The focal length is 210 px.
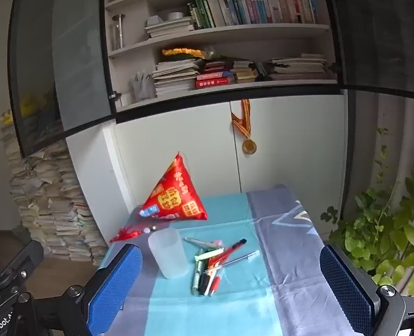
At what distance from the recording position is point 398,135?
540 millimetres

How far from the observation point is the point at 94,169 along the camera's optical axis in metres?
0.91

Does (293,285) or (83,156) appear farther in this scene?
(83,156)

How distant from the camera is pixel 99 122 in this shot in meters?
0.76

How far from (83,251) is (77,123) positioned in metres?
1.00

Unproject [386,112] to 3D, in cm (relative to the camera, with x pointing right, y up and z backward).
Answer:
(67.9, 23.5, -58.9)

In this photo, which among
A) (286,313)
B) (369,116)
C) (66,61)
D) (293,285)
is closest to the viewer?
(286,313)

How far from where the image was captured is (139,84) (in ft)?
2.83

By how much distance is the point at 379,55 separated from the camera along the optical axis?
503 millimetres

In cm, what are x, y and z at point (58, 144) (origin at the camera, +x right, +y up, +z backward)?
(-81.0, 13.9, -94.9)

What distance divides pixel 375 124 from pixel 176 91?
33.92 inches

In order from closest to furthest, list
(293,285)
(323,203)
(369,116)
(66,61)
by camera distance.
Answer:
(293,285) < (66,61) < (369,116) < (323,203)

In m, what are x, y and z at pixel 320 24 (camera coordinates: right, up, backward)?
(0.479, 0.663, -0.703)

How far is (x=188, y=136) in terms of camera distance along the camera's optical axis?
2.940ft

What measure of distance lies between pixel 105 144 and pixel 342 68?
1.09 m

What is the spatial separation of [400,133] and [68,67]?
121.3cm

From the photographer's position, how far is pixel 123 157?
0.94 meters

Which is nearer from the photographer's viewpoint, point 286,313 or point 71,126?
point 286,313

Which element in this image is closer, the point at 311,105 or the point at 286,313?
the point at 286,313

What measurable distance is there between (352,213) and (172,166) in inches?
36.85

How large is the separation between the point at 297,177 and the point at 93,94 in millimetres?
974

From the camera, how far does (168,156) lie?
932 millimetres

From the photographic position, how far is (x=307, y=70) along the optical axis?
86.7 cm
